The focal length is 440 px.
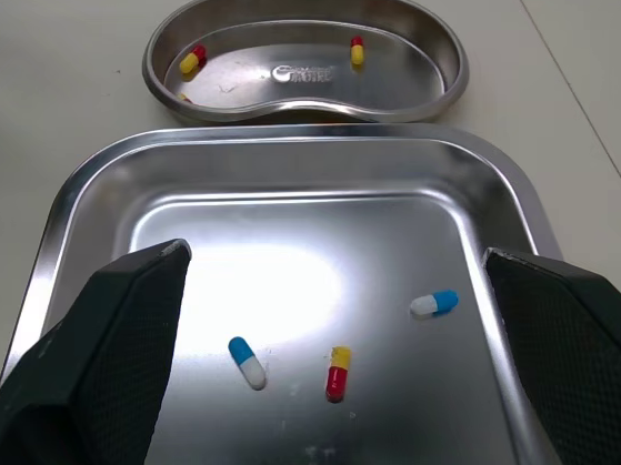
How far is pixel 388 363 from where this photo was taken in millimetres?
182

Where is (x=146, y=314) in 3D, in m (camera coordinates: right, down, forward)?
(-0.028, 0.014, 0.074)

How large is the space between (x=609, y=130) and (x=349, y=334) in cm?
20.2

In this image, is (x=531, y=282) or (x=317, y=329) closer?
(x=531, y=282)

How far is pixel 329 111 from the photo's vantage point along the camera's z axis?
21.8cm

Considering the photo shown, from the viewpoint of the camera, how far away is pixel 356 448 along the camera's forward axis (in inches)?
6.52

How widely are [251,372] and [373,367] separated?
0.050 metres

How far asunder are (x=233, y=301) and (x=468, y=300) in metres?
0.106

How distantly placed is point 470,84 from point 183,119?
17.7 centimetres

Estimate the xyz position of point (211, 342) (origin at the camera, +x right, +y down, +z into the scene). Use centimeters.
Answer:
(-4.2, 4.7, 18.4)

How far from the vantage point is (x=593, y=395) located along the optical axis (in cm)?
6.6

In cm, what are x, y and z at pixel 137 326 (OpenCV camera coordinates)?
(-2.8, 1.5, 7.0)

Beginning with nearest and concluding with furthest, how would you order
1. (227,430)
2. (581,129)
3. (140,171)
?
(227,430) → (140,171) → (581,129)

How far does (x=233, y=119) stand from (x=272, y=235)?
2.43 inches

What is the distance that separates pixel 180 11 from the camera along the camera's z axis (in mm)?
265

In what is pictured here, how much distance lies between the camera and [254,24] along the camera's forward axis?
28.1 cm

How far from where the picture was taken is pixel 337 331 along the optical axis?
188mm

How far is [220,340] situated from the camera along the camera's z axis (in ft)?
0.606

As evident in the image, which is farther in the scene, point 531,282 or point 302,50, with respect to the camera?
point 302,50

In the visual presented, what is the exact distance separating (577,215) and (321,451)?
171mm

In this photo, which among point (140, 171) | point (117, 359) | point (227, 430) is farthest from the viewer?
point (140, 171)

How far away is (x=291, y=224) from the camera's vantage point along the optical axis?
21.5 centimetres
